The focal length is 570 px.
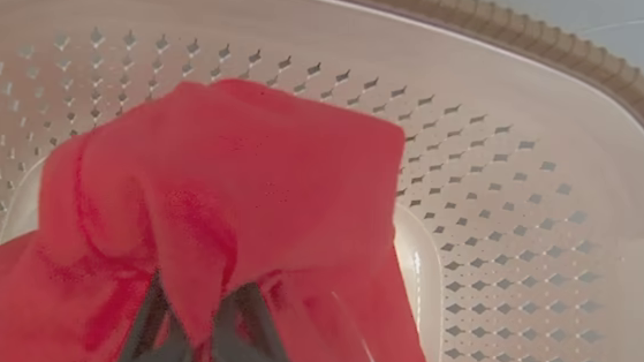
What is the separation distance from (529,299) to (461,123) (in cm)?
10.3

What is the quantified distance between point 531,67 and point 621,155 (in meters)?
0.059

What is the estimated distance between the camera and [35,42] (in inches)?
7.94

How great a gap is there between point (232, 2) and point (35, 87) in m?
0.086

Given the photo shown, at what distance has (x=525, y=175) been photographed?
11.34 inches

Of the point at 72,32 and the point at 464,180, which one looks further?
the point at 464,180

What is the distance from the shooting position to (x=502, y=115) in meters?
0.261

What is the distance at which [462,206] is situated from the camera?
0.323m

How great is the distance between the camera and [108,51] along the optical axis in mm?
225

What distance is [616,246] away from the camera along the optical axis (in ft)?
0.893

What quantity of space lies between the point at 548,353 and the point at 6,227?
0.866ft

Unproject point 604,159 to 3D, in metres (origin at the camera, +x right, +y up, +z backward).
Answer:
(0.115, 0.008, -0.262)

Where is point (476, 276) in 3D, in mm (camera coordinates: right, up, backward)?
(84, -54, -334)

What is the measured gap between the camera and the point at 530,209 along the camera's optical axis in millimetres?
299

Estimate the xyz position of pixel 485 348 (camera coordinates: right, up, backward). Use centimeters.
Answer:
(8.7, -9.2, -32.2)

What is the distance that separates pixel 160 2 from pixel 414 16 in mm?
91

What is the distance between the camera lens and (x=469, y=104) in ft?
0.851

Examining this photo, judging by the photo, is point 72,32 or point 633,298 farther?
point 633,298

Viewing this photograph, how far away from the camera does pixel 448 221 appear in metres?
0.336

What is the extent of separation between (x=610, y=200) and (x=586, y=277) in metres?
0.038

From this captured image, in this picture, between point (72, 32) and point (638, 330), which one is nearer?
point (72, 32)
